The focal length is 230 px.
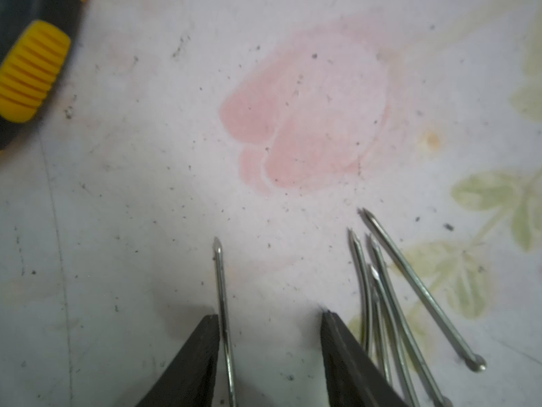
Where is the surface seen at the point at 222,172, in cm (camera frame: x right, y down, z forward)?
(-2.0, -1.2, 9.3)

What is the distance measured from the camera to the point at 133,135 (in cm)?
9.4

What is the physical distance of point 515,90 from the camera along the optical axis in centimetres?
8.4

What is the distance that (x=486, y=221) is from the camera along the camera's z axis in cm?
9.0

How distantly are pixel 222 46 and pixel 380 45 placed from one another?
6.0 cm

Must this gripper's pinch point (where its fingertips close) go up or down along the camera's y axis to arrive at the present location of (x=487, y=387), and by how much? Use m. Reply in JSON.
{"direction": "down", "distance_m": 0.024}

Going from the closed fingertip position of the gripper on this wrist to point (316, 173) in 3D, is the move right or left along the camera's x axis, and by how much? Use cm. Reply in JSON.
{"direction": "right", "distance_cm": 1.9}

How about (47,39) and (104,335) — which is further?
(104,335)

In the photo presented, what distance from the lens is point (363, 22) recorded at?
3.30 inches

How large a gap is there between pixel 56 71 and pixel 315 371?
0.156 metres

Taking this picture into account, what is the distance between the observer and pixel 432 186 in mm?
90

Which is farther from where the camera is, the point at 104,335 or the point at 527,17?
the point at 104,335

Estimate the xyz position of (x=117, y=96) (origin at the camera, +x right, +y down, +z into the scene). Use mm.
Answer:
(-63, -41, 92)

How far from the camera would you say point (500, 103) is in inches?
3.33

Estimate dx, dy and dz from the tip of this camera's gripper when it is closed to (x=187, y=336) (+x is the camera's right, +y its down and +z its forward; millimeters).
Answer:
(-37, 8, 7)

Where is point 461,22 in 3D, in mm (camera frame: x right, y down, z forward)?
(69, -62, 82)

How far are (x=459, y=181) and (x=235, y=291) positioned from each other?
9.9cm

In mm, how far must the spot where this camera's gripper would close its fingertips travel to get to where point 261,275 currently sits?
20

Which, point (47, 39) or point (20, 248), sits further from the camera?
point (20, 248)

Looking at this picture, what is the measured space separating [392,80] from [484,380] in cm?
12.2

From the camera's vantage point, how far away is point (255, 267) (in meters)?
0.098

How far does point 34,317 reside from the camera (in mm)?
107

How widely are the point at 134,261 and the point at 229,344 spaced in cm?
5.4

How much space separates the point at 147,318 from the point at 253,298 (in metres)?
0.049

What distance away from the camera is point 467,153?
0.287 ft
